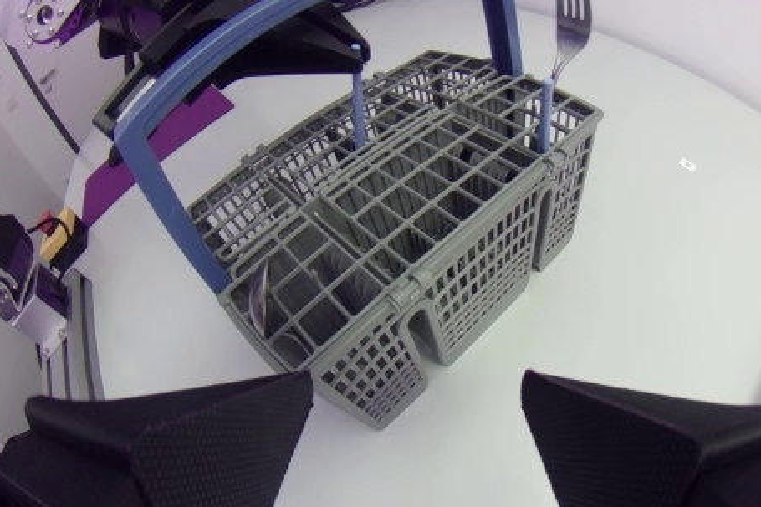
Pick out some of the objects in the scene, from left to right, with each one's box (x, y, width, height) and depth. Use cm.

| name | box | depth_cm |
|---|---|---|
| gray plastic cutlery basket | [189, 52, 413, 376] | 16.0 |
| fork with blue handle | [537, 0, 55, 152] | 17.7 |

